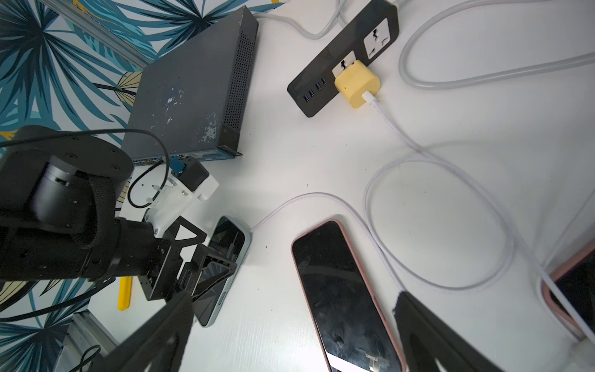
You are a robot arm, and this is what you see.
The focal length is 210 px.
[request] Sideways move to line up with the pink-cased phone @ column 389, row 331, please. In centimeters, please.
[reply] 9.0 cm right
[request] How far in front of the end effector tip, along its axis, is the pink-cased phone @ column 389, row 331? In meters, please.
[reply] 0.057 m
